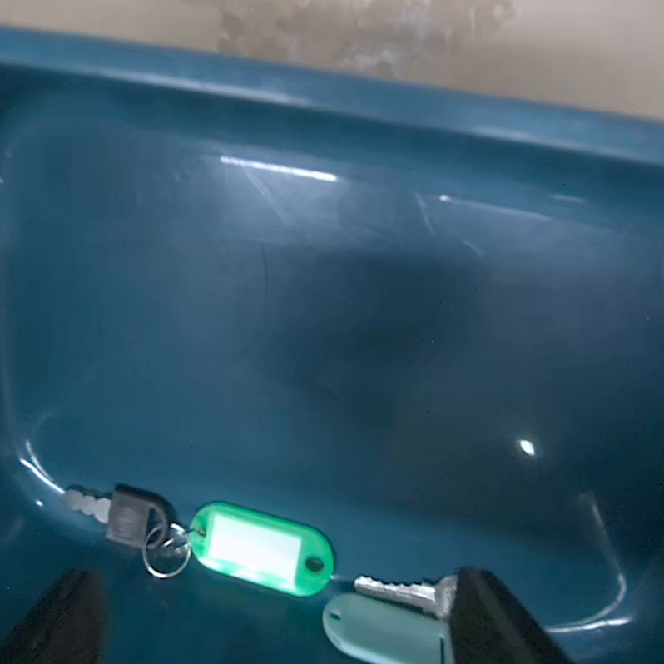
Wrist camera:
From the camera's view, which side of the silver key at 428,597 faces away from the green-tagged key at 272,552, left or right, so a sideways reach there won't hit the green-tagged key at 272,552?
Right

To check whether a tray fits between them, you run a ruler from the green-tagged key at 272,552 toward the silver key at 428,597. Which way in the picture does it point, right or left?
Right

